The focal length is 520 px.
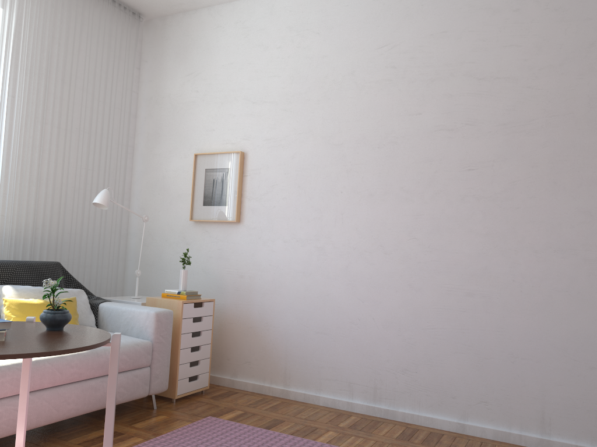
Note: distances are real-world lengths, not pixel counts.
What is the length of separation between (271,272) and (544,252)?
5.75 ft

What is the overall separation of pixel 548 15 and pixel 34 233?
3475 millimetres

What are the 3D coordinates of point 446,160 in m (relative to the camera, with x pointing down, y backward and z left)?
(-0.44, -3.15, -0.90)

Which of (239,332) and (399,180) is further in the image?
(239,332)

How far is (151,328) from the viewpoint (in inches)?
119

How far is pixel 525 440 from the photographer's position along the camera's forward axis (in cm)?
283

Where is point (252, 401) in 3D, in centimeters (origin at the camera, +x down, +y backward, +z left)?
(111, -340, 30)

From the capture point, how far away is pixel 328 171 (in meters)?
3.51

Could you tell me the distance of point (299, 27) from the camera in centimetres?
370

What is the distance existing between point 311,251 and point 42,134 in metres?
1.99

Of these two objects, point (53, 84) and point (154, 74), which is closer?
point (53, 84)

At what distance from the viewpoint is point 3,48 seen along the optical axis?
127 inches

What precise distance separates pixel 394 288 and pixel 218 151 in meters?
1.71

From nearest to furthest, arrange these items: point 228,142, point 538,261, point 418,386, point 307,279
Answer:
point 538,261, point 418,386, point 307,279, point 228,142

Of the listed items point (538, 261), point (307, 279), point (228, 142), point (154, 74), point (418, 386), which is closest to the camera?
point (538, 261)

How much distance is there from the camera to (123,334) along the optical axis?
10.2 ft

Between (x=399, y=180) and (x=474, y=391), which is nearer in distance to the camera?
(x=474, y=391)

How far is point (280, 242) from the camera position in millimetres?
3642

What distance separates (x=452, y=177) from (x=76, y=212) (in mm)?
2631

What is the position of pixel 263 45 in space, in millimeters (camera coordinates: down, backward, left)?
(-1387, -3830, 261)

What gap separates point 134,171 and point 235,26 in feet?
4.72

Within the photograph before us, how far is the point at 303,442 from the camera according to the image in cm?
266

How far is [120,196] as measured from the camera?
4.13 metres
